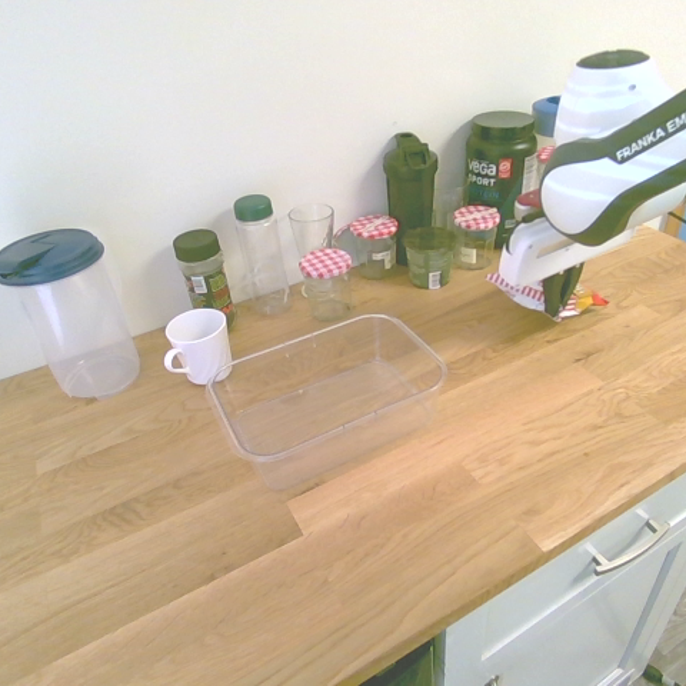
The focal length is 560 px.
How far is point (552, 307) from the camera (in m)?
0.780
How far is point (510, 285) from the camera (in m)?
0.687
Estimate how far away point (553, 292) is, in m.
0.754
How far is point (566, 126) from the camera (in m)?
0.584
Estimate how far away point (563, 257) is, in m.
0.696
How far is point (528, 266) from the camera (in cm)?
67.4
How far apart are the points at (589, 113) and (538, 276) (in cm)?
19.9
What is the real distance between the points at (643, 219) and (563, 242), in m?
0.171
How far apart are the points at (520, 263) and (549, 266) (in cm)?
5.2
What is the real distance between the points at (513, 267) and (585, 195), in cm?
18.5
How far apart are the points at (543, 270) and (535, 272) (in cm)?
1.4
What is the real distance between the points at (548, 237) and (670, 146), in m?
0.238
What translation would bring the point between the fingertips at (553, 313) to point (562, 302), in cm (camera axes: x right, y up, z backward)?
0.2, 1.4, 3.0
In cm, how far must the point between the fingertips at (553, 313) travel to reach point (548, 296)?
3.8
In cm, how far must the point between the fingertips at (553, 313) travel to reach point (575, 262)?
10.6
